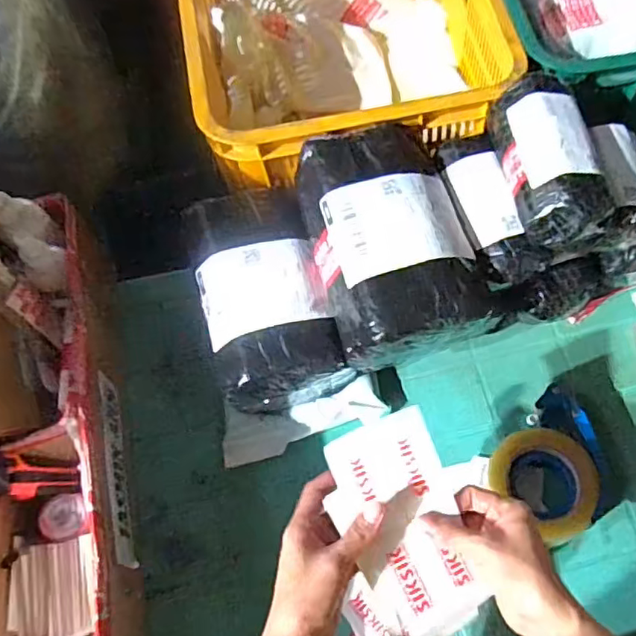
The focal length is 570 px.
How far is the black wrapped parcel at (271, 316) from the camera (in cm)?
65.0
